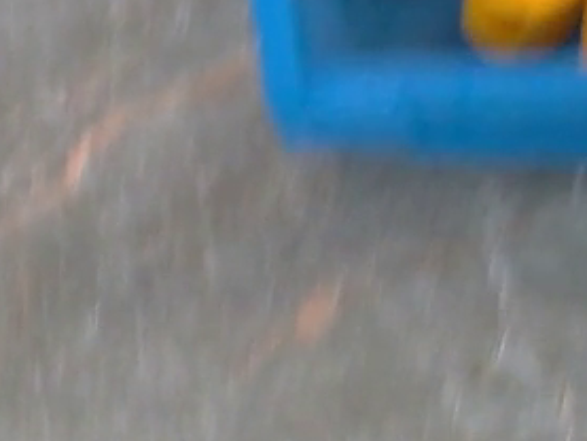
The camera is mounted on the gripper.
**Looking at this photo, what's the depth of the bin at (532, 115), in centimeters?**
23.9 cm

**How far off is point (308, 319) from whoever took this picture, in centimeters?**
28.6 cm

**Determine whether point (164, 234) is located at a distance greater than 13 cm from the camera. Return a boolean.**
true

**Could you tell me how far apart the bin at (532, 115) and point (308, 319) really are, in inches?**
3.9 in

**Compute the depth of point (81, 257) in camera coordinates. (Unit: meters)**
0.309 m

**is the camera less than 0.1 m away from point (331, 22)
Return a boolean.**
false

